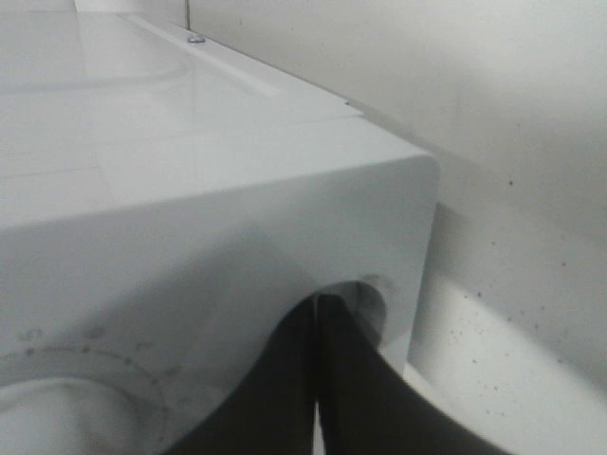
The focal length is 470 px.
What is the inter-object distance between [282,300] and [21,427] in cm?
4.9

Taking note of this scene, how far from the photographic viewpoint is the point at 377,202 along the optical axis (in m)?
0.103

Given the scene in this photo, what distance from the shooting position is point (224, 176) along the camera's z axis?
0.288 feet

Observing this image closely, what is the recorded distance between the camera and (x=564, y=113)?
10.3 cm

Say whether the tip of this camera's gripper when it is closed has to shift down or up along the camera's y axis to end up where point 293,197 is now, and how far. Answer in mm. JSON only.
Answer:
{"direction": "up", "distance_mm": 34}

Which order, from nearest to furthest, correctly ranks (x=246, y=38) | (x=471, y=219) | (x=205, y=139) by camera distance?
(x=205, y=139) < (x=471, y=219) < (x=246, y=38)

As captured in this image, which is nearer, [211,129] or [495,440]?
[211,129]

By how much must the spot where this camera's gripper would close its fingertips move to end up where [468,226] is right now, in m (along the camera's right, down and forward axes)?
(0.045, -0.027, 0.011)

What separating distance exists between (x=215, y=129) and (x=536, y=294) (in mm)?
86

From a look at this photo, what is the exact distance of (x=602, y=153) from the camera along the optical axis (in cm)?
9.7

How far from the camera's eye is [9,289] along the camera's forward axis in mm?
71

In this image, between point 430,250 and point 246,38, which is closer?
point 430,250

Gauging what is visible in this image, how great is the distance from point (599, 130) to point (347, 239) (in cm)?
5.6

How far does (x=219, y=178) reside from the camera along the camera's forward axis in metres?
0.087

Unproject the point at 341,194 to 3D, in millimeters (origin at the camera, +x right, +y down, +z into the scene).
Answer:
(8, -3, 97)

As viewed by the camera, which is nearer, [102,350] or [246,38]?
[102,350]

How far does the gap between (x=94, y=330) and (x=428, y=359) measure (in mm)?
109

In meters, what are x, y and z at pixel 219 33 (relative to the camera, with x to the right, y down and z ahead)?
(-0.047, -0.099, 0.268)

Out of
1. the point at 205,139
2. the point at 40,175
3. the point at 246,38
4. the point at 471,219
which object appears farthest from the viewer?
the point at 246,38

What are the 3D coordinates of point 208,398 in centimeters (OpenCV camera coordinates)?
(-2.0, 3.9, 10.0)

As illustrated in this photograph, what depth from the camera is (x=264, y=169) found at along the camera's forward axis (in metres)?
0.093

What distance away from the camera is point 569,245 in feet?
0.350

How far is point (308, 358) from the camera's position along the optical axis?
0.311 feet

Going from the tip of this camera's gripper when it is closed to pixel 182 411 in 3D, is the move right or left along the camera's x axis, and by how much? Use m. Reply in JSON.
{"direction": "left", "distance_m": 0.025}

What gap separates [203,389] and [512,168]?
0.287 feet

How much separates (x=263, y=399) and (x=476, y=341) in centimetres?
8.2

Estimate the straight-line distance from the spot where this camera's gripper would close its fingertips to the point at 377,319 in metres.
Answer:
0.019
